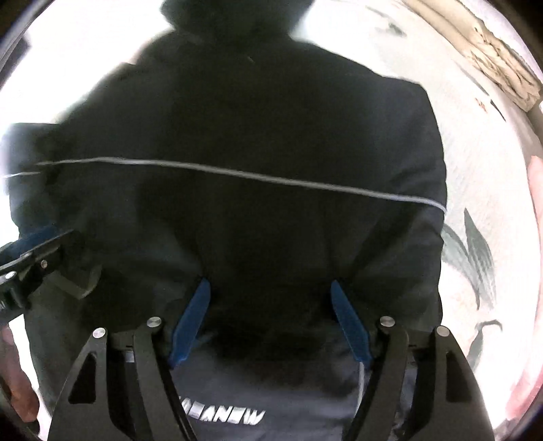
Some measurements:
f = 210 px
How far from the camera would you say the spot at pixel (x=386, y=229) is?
Roughly 12.0 cm
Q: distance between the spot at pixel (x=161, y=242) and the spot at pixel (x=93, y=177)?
Roughly 9.2 cm
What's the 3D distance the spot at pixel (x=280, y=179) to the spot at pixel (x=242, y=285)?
Roughly 6.6 cm
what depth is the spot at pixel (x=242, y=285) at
Roughly 11.7 cm
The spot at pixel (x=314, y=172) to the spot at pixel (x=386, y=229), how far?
Roughly 5.9 cm
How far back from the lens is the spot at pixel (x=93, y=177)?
Roughly 12.4 cm
